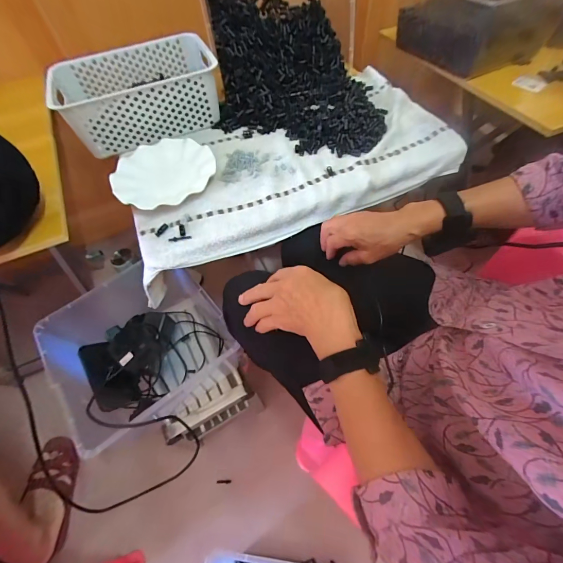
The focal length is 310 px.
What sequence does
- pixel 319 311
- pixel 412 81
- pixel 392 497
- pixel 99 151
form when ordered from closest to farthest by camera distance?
pixel 392 497
pixel 319 311
pixel 99 151
pixel 412 81

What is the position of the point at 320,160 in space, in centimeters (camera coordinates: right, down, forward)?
(7.3, -22.5, 57.0)

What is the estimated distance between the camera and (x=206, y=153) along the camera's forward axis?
575 mm

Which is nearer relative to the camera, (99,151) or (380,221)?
(380,221)

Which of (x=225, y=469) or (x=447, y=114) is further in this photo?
(x=447, y=114)

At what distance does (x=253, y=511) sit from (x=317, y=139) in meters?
0.818

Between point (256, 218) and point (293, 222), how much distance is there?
0.065 m

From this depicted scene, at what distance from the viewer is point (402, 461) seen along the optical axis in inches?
10.04

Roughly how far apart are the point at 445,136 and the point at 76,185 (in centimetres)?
109.1

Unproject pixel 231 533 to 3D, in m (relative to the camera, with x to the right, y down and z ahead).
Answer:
(-0.111, 0.556, 0.676)

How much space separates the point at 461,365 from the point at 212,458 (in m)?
0.666

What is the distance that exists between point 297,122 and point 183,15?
460 mm

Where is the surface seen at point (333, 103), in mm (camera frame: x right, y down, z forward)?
(112, -385, 662)

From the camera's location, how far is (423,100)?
4.248 ft

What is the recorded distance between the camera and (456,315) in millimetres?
411

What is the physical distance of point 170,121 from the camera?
612 millimetres

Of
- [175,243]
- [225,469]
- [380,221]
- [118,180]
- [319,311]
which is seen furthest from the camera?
[225,469]

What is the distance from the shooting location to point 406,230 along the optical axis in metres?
0.417

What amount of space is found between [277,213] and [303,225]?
5.9cm

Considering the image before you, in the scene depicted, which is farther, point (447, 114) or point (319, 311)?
point (447, 114)

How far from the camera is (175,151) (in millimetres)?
592

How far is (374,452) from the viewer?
0.261 metres

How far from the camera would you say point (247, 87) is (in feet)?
2.060
